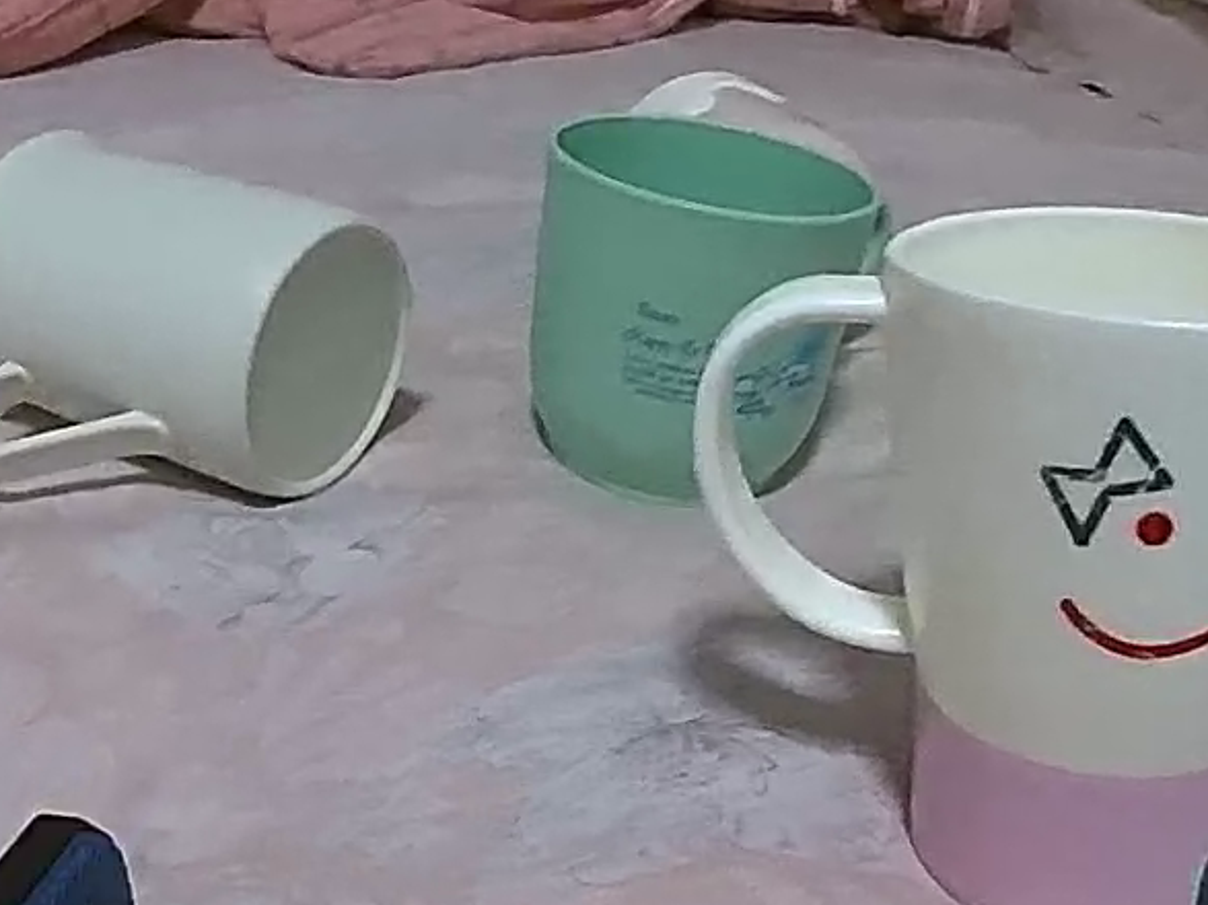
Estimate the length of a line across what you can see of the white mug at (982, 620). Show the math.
Real size ≈ 11.0 cm
Endpoints: (920, 855), (1093, 208)
Size in pixels = √((1093 − 920)² + (855 − 208)²) = 670 px
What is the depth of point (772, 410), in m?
0.33
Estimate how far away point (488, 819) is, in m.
0.21
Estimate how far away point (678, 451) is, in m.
0.33
